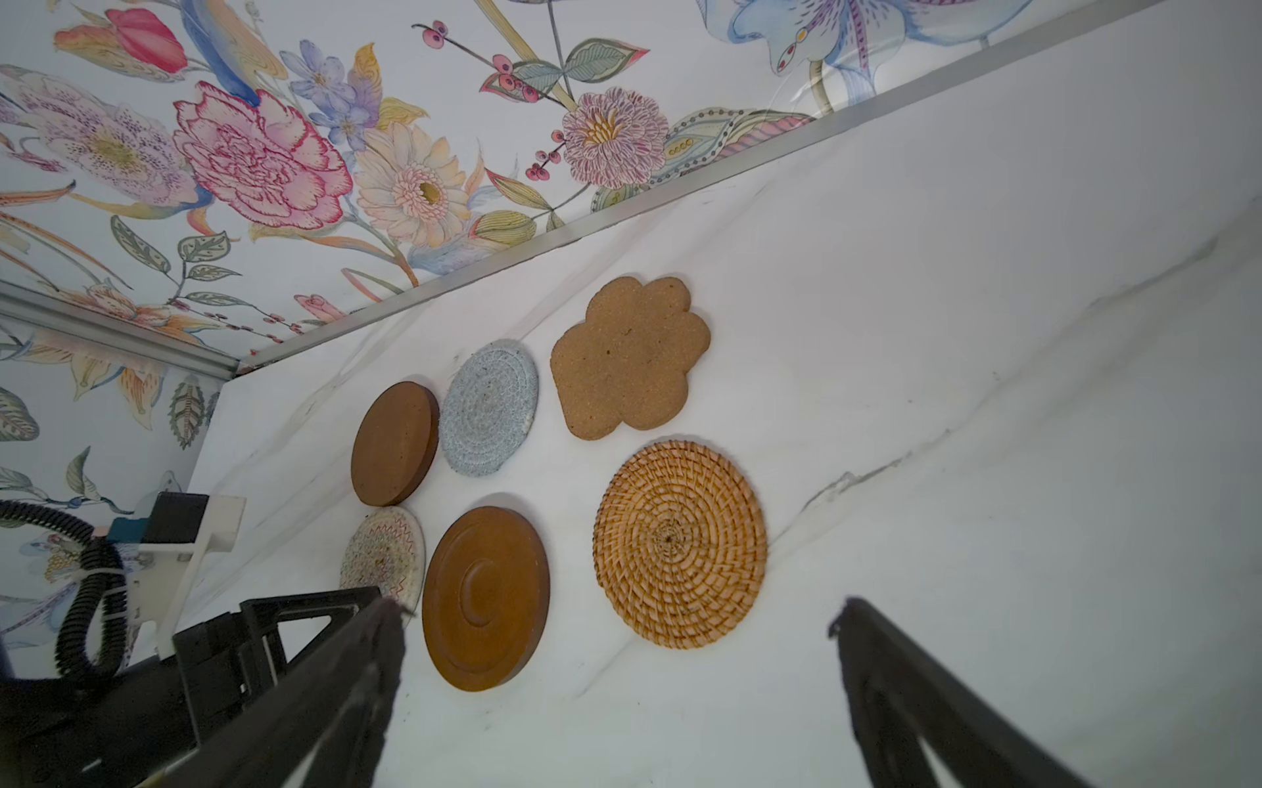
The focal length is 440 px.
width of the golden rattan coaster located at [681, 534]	104 millimeters
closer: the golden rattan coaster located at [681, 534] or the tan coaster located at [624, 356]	the golden rattan coaster
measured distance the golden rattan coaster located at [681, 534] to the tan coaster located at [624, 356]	120 millimeters
